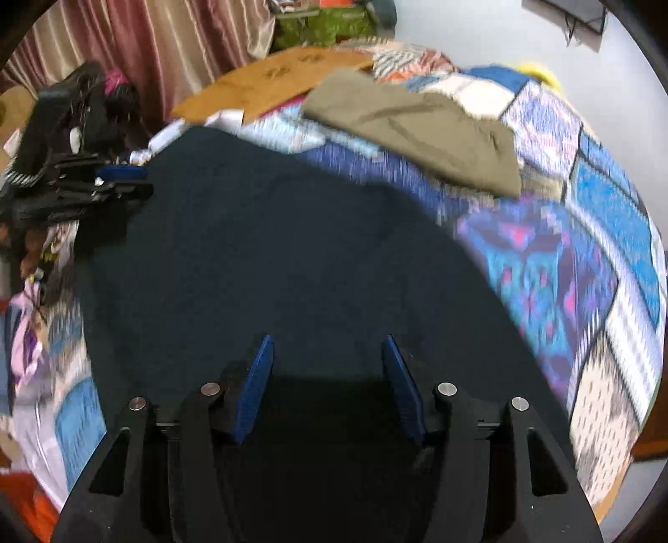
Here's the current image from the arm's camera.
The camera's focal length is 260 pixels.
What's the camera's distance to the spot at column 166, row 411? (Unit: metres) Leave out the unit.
0.062
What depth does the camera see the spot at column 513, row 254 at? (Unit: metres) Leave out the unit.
0.179
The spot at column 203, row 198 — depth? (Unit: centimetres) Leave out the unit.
18.8
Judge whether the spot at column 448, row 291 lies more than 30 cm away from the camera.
No
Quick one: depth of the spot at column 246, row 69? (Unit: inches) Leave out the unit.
21.9
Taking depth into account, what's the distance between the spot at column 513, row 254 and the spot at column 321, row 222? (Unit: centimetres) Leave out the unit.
16.6
